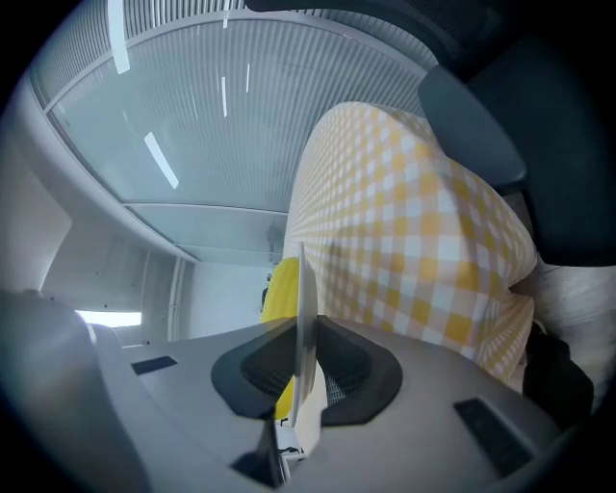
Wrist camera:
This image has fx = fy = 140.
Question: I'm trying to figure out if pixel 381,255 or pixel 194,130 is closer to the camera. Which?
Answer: Pixel 381,255

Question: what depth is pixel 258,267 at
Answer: 2959 millimeters

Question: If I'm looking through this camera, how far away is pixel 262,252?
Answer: 2112 millimeters

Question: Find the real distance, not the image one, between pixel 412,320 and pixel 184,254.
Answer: 3163 millimeters

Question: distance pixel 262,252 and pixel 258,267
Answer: 989 millimeters

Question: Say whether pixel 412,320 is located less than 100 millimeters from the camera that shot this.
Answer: Yes

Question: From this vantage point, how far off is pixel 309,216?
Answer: 303 millimeters

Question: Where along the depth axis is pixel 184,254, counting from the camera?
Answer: 2191 millimeters

